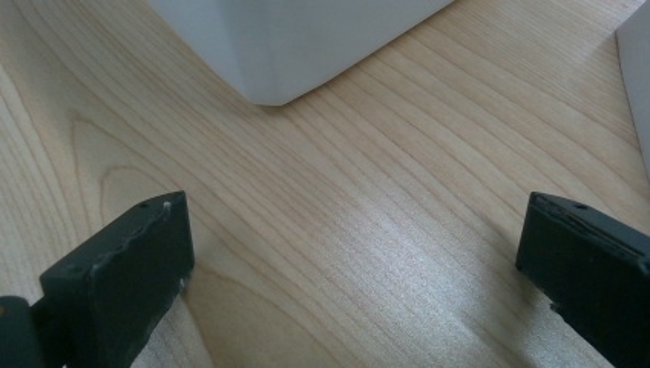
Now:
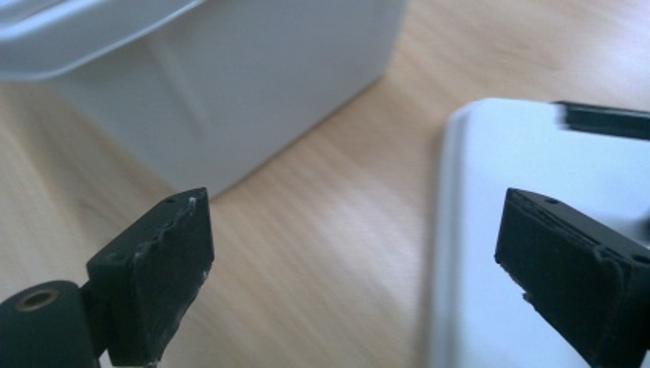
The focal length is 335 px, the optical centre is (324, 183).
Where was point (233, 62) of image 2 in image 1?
out of view
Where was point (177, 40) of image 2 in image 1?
out of view
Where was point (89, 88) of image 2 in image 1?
out of view
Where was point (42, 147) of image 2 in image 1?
[17, 41]
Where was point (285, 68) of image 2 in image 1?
out of view
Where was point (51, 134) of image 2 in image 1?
[33, 25]
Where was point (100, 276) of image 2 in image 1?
on the gripper
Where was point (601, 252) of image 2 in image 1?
on the gripper
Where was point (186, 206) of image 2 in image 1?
on the gripper
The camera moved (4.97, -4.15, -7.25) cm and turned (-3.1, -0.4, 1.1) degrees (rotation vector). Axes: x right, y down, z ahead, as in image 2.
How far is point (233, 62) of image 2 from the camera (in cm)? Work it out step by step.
Match in image 1: out of view, so can't triangulate
Depth by eye ≈ 12.6 cm
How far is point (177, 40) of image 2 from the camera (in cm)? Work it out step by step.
Match in image 1: out of view, so can't triangulate
Depth by eye ≈ 10.3 cm
